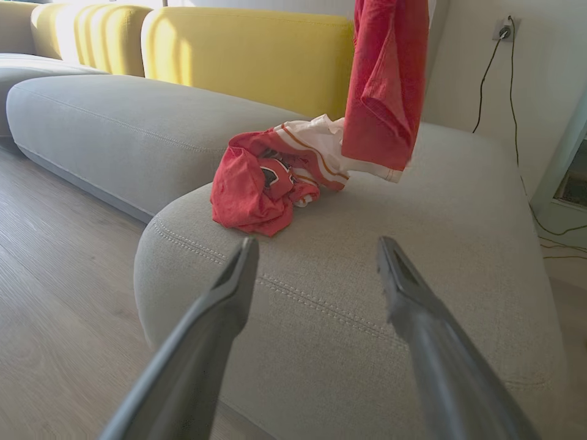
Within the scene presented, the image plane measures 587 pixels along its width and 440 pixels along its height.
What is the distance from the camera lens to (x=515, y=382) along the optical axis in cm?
24.6

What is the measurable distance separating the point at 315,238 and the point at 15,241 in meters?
1.00

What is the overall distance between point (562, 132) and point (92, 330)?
1.74m

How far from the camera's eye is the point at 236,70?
124.7cm

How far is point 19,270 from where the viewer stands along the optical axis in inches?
32.52

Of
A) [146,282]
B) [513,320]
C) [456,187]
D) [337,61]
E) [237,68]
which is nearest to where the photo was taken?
[513,320]

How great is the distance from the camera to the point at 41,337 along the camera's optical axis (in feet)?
2.16

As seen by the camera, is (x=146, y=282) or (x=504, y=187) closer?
(x=146, y=282)

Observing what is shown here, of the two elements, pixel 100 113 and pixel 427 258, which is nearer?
pixel 427 258

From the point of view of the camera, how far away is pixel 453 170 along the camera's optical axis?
628 mm

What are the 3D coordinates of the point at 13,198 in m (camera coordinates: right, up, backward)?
(-1.002, 0.076, -1.135)

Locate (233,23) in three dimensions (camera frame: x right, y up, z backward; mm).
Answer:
(-245, 800, -1207)

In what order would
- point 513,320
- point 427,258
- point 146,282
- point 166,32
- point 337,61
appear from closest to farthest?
1. point 513,320
2. point 427,258
3. point 146,282
4. point 337,61
5. point 166,32

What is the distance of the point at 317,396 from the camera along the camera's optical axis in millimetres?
333

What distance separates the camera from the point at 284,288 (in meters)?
0.34

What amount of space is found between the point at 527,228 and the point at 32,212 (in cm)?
140.2

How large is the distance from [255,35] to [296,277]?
1145 mm

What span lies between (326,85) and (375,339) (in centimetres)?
97.8

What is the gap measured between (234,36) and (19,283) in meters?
1.09

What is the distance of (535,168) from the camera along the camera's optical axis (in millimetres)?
1223

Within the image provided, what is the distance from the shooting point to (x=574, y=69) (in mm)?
1030

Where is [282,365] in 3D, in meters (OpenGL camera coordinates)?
(-0.012, -0.166, -0.346)

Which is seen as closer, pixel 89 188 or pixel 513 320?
pixel 513 320
